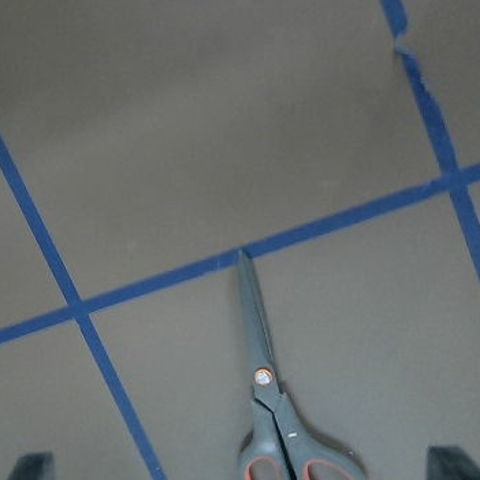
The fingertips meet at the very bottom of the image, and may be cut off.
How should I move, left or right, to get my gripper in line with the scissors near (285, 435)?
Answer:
right
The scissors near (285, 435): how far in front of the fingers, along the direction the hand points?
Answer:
22.8 cm
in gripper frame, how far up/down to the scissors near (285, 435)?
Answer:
down by 8.8 cm
